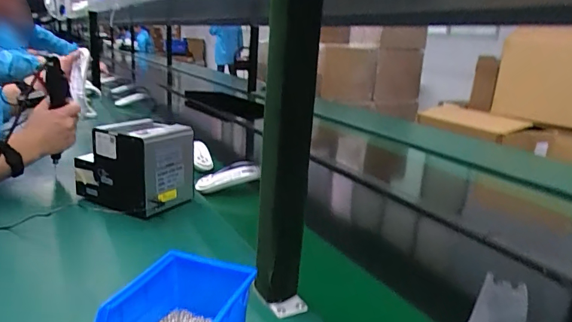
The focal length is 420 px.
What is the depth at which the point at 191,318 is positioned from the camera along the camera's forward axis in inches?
18.21

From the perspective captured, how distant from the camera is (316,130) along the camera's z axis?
83.53 inches

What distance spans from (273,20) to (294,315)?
35.4cm

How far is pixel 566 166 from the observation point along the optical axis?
5.856 ft

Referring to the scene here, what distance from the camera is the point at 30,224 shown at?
25.80 inches

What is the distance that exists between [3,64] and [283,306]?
117.2 cm

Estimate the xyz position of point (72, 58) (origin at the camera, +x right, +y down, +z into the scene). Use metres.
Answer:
(-0.588, -0.281, 1.157)

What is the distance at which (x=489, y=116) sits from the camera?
221.9cm

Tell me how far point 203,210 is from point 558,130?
1.660 metres

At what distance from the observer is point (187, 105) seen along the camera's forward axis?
2.083 m

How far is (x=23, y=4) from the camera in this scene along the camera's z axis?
151.5cm

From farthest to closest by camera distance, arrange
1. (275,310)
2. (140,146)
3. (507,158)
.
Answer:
1. (507,158)
2. (140,146)
3. (275,310)

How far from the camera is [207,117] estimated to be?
1.994 meters

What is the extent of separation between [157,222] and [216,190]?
0.599 ft

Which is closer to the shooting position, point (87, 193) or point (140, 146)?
point (140, 146)

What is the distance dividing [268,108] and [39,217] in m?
0.412

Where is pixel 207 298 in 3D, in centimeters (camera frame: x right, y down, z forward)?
(-8.7, 15.3, 46.7)

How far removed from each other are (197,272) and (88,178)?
403mm

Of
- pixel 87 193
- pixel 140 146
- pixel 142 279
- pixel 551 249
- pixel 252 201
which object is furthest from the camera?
pixel 551 249

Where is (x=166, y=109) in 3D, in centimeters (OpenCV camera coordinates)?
(-61.9, -26.5, 217.7)

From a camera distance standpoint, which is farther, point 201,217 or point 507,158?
point 507,158

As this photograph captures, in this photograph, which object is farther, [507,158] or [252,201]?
[507,158]

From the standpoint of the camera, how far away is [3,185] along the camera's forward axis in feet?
2.814
